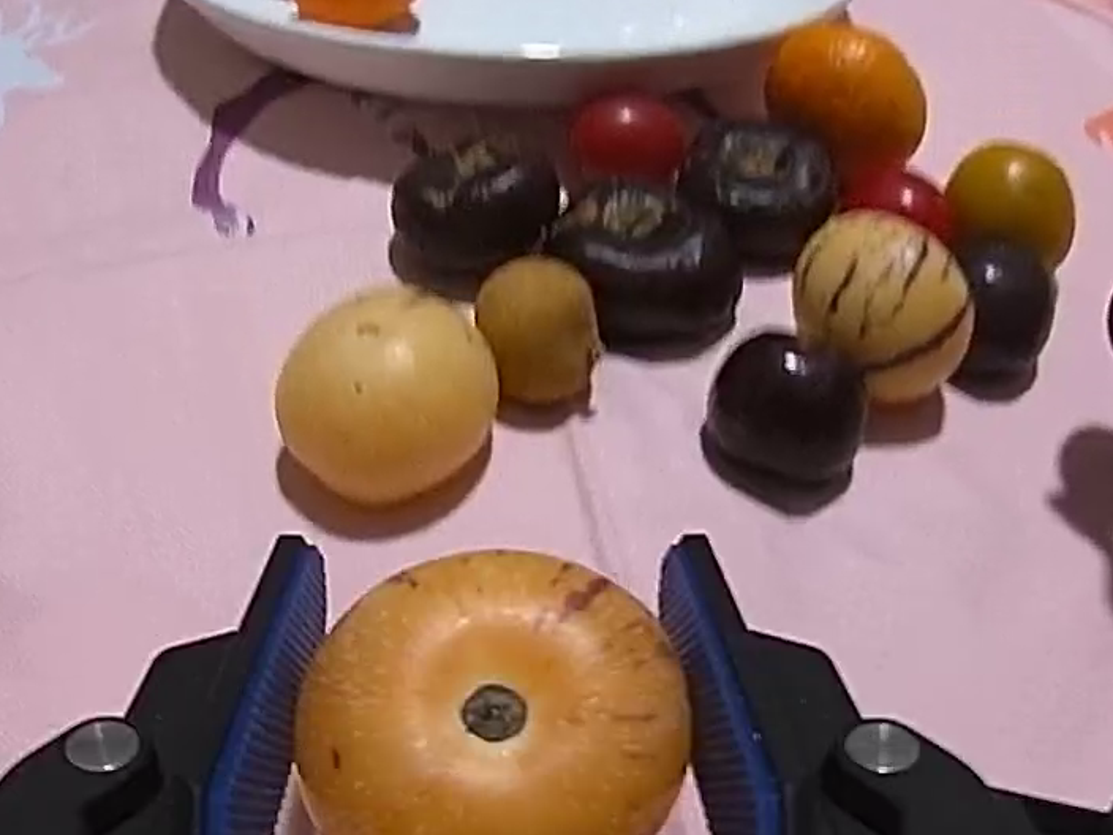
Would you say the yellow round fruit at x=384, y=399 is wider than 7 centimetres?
No
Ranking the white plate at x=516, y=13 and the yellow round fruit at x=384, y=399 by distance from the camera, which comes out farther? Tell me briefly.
The white plate lies farther out.
